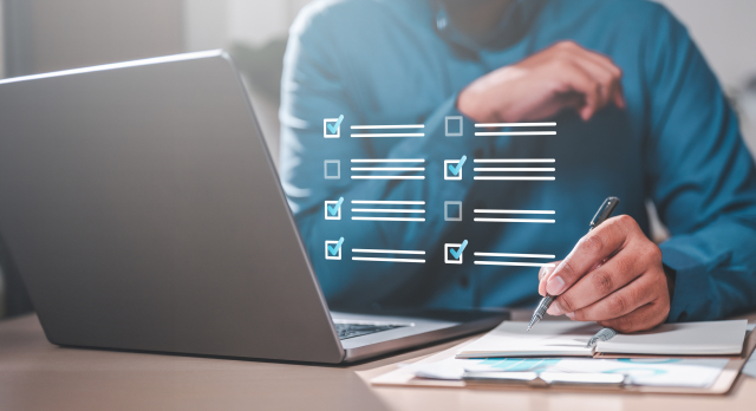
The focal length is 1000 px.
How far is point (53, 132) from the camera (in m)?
0.825
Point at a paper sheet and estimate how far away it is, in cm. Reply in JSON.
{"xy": [587, 365], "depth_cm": 79.1}
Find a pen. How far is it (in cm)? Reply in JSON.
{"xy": [594, 223], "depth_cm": 94.3}
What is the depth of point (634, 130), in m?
1.126
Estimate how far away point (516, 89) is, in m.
1.166
